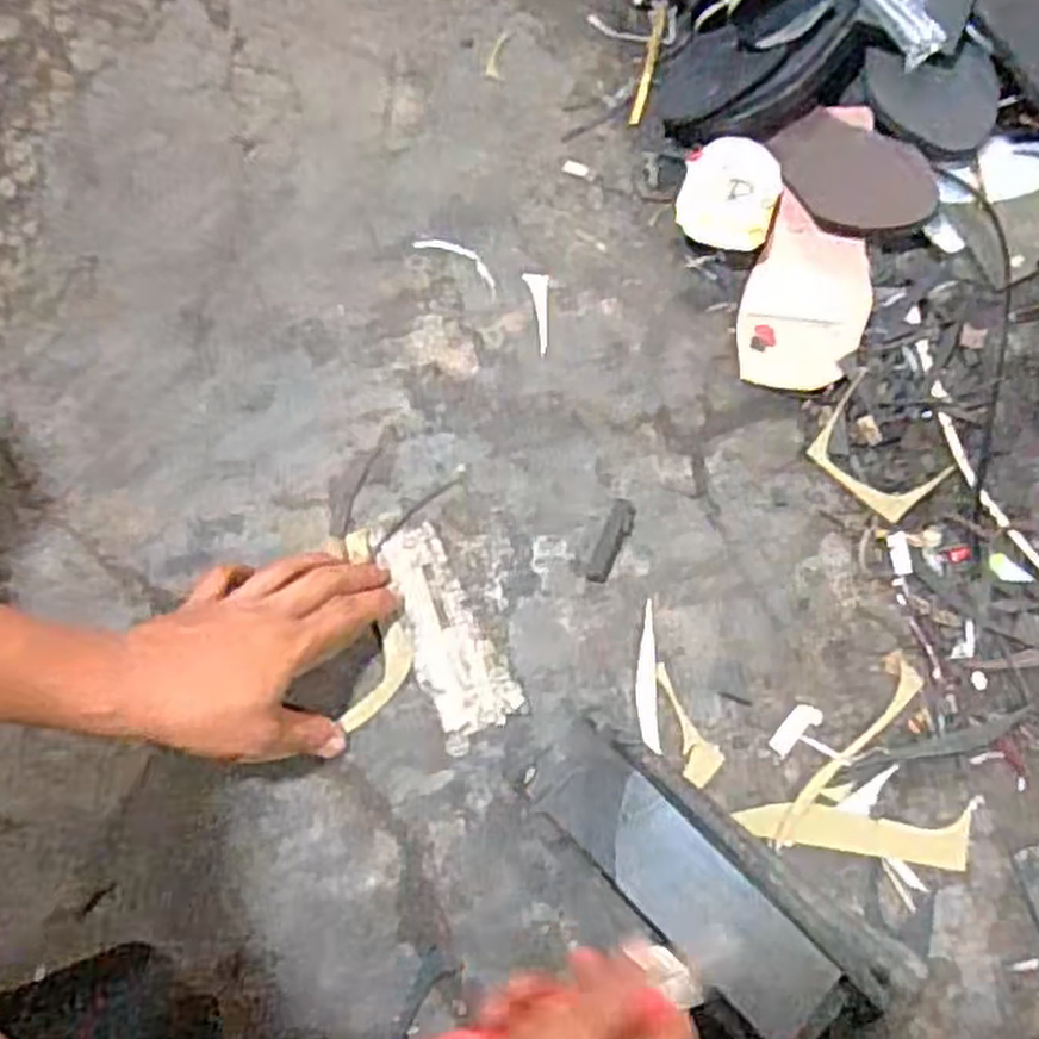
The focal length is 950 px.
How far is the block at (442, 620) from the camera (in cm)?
61.0
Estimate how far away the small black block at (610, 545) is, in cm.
63.4
